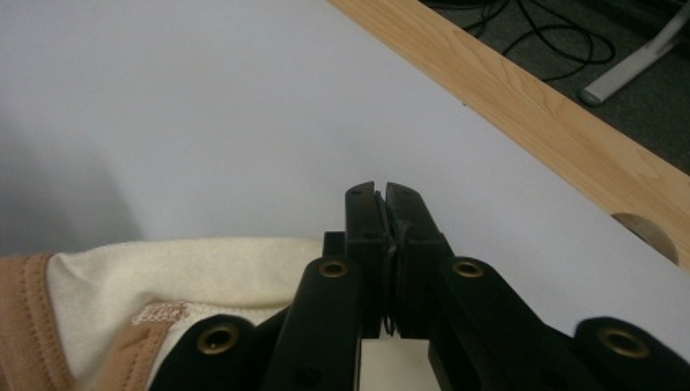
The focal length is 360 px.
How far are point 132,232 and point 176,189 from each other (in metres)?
0.036

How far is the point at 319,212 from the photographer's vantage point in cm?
22.3

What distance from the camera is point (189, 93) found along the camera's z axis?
0.274 m

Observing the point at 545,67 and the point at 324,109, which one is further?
the point at 545,67

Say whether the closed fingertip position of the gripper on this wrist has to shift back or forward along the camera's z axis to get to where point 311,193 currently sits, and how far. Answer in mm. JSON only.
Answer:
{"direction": "forward", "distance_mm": 118}

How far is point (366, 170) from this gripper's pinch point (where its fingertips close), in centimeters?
13.0

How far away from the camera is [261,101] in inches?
10.65

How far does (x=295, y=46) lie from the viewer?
0.305 metres

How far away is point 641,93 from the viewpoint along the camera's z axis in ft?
3.931

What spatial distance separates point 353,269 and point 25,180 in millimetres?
266

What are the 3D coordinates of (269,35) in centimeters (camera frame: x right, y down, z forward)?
(-6.6, -14.1, 31.1)

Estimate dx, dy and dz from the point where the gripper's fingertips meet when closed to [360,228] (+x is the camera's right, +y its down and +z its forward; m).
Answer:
(-0.005, 0.002, -0.027)

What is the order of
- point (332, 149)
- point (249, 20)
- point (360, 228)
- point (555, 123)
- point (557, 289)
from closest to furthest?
1. point (360, 228)
2. point (557, 289)
3. point (332, 149)
4. point (555, 123)
5. point (249, 20)

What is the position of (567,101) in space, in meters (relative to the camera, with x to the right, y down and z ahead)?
(0.196, -0.082, 0.309)

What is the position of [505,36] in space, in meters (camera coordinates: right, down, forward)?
(0.611, -0.601, 1.336)

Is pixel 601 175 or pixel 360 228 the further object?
pixel 601 175

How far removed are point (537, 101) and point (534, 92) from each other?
1.2 cm

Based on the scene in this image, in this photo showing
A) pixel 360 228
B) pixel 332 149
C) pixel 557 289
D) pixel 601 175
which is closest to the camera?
pixel 360 228

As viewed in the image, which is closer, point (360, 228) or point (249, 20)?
point (360, 228)

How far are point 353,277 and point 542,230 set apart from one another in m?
0.195

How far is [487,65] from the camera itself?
0.330 m

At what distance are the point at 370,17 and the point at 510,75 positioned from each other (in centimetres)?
15.0

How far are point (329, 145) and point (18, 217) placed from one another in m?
0.199

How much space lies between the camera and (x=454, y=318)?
63 mm

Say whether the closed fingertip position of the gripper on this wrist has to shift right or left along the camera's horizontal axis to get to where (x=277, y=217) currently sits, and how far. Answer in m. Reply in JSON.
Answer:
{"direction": "left", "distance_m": 0.051}

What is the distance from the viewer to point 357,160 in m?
0.244

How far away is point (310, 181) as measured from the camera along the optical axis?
0.770 ft
